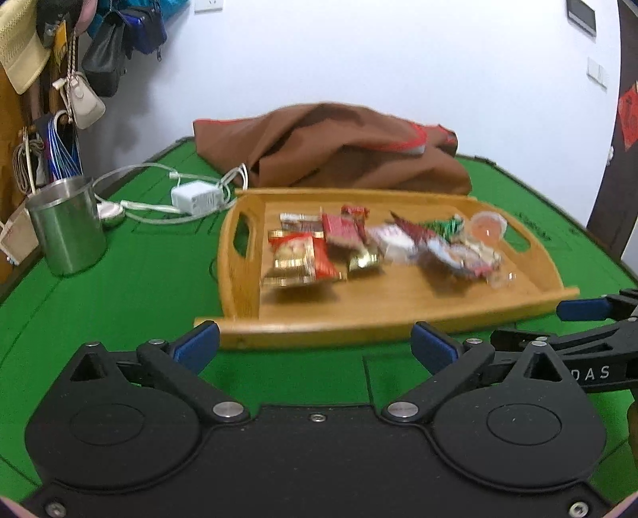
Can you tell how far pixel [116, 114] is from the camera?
Roughly 0.753 meters from the viewpoint.
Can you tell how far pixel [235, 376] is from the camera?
Roughly 0.187 meters from the viewpoint.
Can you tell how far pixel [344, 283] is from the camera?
Roughly 0.267 meters from the viewpoint.
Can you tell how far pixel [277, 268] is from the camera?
Roughly 0.231 meters from the viewpoint.
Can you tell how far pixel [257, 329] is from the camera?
Roughly 0.192 meters from the viewpoint.
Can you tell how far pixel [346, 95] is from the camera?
Roughly 0.784 meters from the viewpoint.
